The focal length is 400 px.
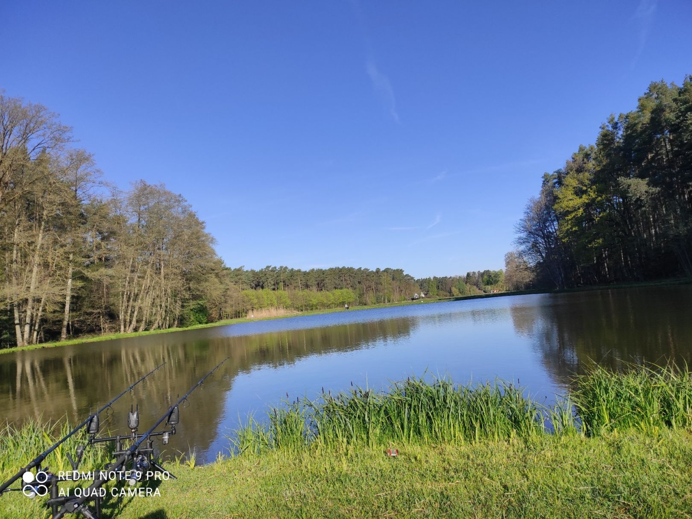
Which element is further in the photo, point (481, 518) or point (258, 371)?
point (258, 371)

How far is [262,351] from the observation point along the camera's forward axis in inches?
744

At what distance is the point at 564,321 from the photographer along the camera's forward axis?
700 inches

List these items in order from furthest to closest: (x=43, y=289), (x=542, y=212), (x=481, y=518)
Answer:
(x=542, y=212)
(x=43, y=289)
(x=481, y=518)

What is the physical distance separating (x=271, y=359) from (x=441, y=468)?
516 inches

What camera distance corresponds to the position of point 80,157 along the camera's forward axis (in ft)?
94.5

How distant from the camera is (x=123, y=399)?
422 inches

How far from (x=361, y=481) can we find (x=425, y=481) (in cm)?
58

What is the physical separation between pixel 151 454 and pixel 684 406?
6030 millimetres

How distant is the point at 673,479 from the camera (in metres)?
3.12

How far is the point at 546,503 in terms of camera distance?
2.96 metres

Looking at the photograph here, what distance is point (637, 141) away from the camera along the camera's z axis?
98.0 ft

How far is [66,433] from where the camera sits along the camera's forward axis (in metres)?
6.65

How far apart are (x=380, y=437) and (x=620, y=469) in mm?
2577

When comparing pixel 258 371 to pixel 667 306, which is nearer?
pixel 258 371

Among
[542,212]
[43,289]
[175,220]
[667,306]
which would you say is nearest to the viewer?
[667,306]

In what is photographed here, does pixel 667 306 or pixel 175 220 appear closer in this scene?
pixel 667 306

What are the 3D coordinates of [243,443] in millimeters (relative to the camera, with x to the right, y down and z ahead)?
(-1436, 2568, 5648)

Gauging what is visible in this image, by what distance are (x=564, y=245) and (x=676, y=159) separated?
20.9m

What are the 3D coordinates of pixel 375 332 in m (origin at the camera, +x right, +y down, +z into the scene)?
(1.69, 4.17, 23.05)

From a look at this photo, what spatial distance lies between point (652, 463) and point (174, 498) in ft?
14.0

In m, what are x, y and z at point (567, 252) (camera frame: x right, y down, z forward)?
(26.95, -0.88, 49.16)

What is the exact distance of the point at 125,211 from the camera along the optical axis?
34.7 meters
